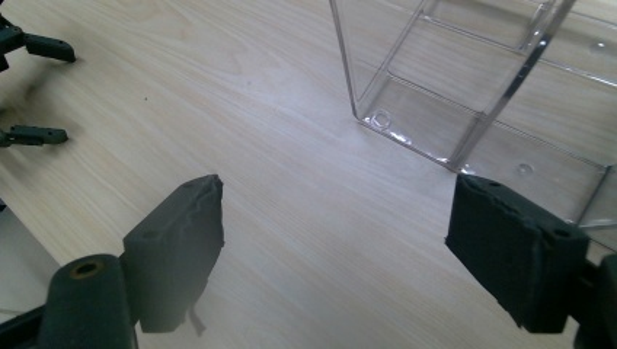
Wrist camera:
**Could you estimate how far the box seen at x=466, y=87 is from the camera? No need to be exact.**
231 millimeters.

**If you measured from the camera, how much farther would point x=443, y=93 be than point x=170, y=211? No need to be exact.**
160 millimeters.

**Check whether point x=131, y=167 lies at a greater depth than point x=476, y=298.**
Yep.

